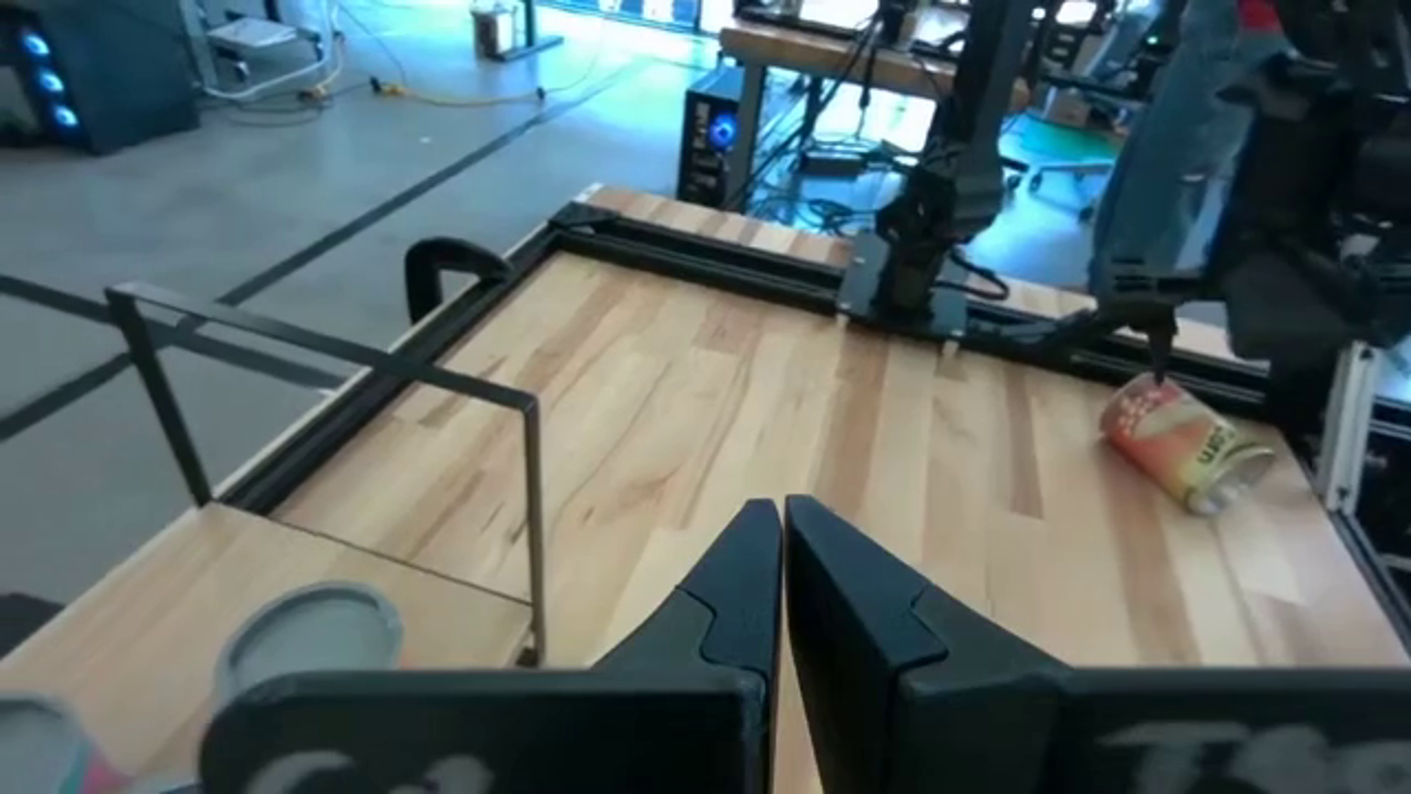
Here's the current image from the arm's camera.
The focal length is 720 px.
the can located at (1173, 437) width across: 6.7 cm
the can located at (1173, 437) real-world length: 12.5 cm
